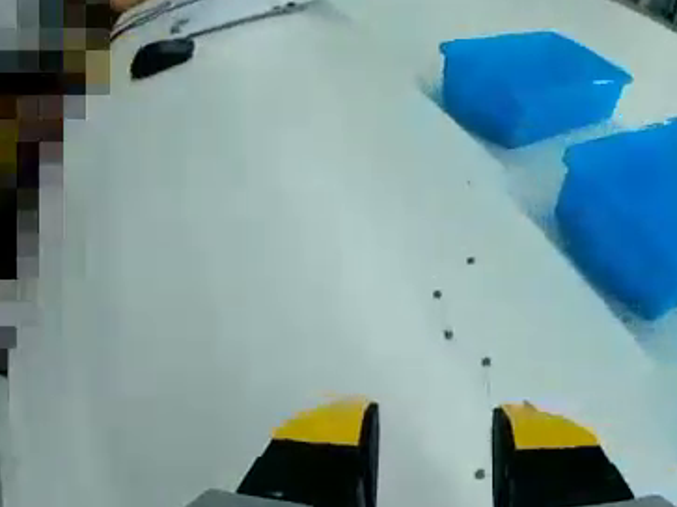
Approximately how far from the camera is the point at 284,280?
23.9 centimetres

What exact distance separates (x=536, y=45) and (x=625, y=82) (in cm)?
11.2

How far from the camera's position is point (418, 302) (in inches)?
8.63

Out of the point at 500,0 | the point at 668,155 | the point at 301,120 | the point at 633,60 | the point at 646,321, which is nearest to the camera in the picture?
the point at 646,321

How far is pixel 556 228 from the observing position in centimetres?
24.1

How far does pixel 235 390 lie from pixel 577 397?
17.9 centimetres

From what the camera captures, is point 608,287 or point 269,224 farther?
point 269,224

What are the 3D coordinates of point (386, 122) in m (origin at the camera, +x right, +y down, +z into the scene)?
(0.040, -0.116, 0.334)

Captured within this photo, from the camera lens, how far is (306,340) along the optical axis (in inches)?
8.39

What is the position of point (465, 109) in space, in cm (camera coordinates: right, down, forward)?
(11.0, -13.0, 32.4)

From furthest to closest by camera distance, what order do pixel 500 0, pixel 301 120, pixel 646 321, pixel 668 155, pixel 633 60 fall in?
pixel 500 0 > pixel 633 60 > pixel 301 120 > pixel 668 155 > pixel 646 321

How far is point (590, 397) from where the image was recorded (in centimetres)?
16.7

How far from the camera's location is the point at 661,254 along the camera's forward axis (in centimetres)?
15.8

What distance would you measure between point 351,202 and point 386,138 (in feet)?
0.260

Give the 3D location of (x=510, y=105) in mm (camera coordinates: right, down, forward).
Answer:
(130, -116, 270)

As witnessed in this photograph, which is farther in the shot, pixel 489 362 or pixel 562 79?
pixel 562 79

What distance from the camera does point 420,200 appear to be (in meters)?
0.270

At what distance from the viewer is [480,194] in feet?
0.878

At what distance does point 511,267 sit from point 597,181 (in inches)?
2.97

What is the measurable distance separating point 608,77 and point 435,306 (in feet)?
1.024

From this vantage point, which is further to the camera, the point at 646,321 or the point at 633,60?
the point at 633,60

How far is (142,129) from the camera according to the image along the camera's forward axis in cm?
37.5

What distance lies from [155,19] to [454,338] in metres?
0.840
